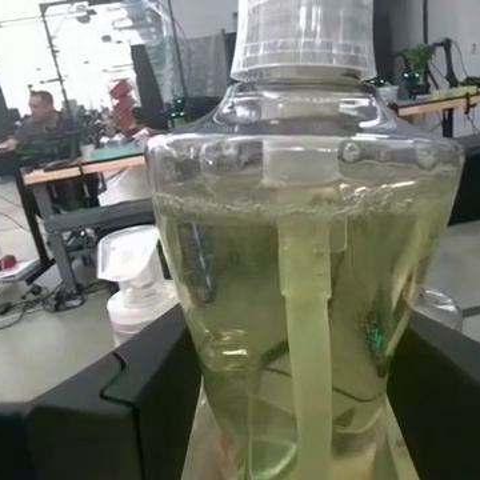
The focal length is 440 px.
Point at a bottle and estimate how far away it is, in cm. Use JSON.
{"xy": [303, 186], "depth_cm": 7.4}
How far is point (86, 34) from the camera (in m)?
3.533
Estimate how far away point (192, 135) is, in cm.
7.8
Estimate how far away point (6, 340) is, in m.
2.571
